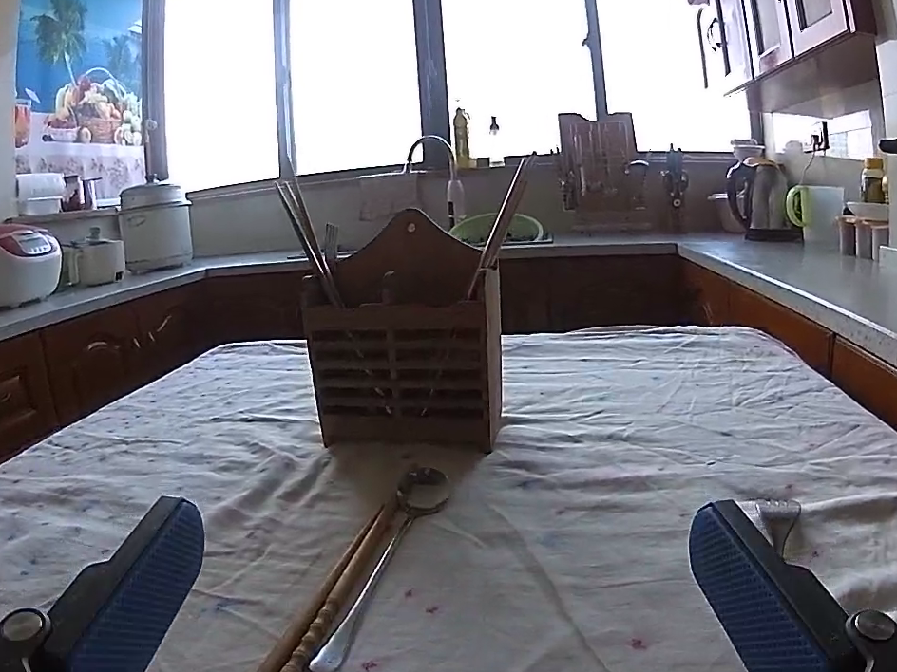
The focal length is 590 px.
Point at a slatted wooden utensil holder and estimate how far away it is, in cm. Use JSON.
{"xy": [407, 367], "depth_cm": 44.7}
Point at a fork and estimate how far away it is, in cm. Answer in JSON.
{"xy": [775, 513], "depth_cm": 28.8}
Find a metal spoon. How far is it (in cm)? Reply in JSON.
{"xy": [337, 645], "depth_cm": 23.7}
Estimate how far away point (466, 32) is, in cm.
220.0
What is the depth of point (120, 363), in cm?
137.1
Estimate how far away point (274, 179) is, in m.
2.432
